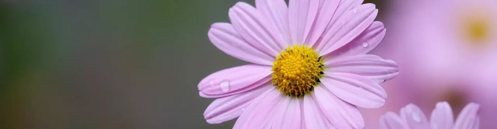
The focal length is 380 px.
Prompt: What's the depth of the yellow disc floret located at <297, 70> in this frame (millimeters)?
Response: 92 mm.

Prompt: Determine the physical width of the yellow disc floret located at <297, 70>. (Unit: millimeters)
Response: 13 mm or so.

